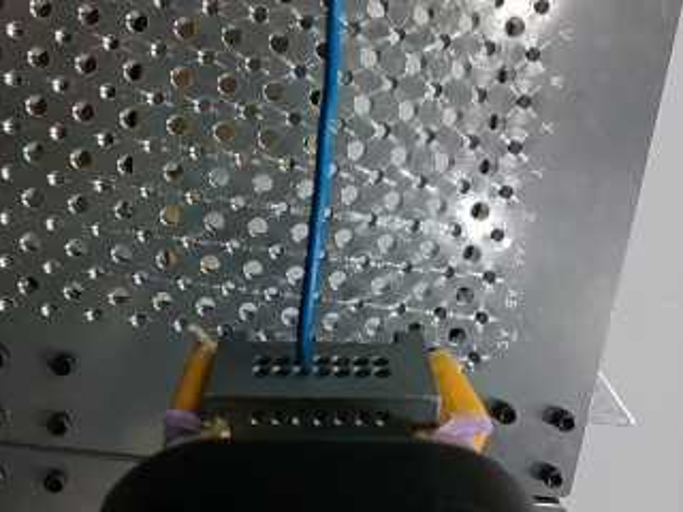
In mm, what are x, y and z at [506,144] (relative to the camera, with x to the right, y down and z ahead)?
(74, -50, 293)

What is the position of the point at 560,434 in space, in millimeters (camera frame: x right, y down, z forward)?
(107, 87, 318)

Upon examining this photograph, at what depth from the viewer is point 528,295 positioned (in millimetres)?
306

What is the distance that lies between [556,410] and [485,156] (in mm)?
128

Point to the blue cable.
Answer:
(319, 193)

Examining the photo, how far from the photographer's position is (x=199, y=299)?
294 mm

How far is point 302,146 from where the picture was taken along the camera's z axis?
28.6cm

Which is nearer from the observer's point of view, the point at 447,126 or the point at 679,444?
the point at 447,126

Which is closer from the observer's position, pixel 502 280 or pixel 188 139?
pixel 188 139

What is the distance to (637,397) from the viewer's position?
0.33m

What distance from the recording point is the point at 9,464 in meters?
0.30

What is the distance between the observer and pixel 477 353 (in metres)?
0.31

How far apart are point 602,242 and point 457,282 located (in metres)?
0.07

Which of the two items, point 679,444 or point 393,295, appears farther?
point 679,444

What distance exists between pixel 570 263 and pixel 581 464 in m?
0.11

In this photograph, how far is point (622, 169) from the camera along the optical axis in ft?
0.98

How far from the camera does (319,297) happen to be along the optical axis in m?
0.30

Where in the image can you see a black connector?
(319, 391)

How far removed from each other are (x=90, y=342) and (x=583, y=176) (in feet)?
0.78
